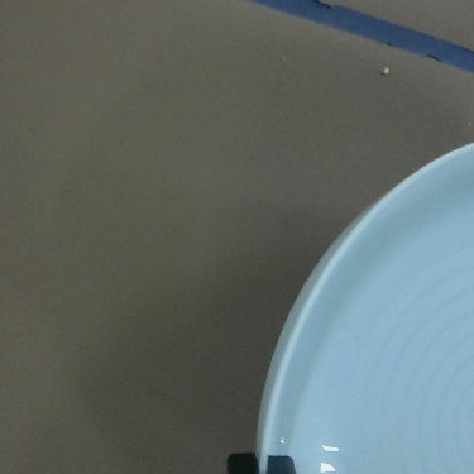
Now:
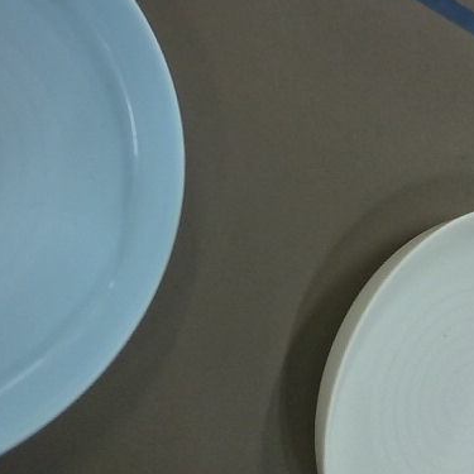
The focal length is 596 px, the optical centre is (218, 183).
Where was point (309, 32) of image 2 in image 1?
out of view
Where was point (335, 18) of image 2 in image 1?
out of view
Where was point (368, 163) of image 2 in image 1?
out of view
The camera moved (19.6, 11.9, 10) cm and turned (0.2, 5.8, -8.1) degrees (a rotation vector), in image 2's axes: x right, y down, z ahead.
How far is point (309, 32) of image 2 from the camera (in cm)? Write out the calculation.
In image 1: out of view, so can't triangulate
Depth ≈ 24.0 cm
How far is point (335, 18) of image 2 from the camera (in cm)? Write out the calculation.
In image 1: out of view, so can't triangulate
Depth ≈ 24.5 cm
